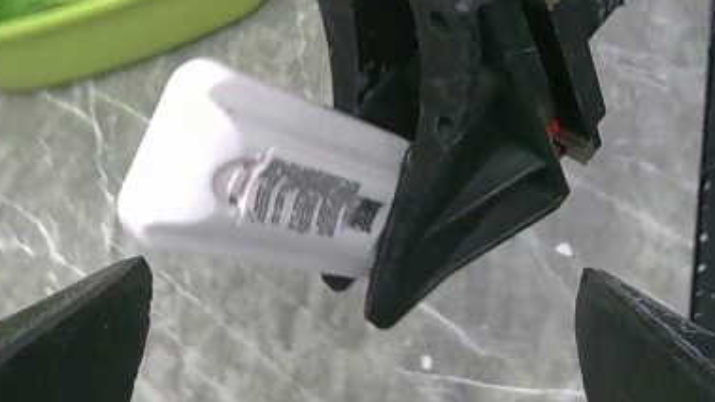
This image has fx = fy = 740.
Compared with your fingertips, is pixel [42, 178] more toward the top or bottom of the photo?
top
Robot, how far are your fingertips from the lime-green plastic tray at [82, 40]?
0.403 metres
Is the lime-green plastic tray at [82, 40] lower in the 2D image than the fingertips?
no
